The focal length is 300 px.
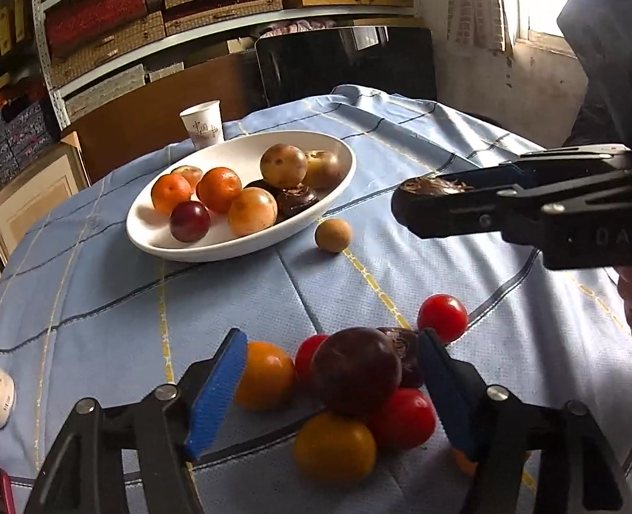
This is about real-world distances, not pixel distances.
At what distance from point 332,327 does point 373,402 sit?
0.265 ft

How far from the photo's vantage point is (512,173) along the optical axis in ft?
0.434

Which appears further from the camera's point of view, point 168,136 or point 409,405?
point 168,136

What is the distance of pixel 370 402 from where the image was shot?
0.362 ft

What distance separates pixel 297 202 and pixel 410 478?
0.216 m

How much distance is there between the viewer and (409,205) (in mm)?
131

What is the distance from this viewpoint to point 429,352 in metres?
0.099

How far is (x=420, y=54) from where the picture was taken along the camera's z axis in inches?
49.98

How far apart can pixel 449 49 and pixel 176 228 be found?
5.615ft

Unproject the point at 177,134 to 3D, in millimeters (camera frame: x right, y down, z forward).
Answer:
(-609, -533, 1125)

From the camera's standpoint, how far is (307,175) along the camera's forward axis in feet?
0.920

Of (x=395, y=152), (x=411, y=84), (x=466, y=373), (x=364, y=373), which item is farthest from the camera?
(x=411, y=84)

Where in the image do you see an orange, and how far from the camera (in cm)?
(262,374), 13.7 cm

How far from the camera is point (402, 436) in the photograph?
112 millimetres

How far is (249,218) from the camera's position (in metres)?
0.228

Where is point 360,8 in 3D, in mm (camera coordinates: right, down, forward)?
(209, -1272, 1122)

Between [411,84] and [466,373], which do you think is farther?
[411,84]

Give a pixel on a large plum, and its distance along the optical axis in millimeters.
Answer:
[357,371], 110 millimeters

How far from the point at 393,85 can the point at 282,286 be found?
1.491 m
